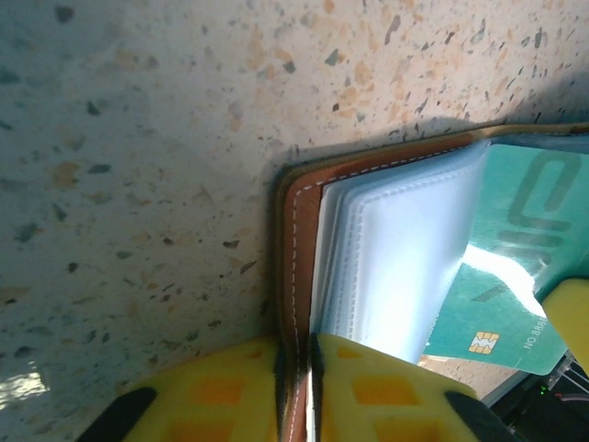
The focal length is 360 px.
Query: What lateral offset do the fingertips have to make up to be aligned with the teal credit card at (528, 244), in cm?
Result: right by 7.2cm
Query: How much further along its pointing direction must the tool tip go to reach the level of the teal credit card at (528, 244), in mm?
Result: about 30mm
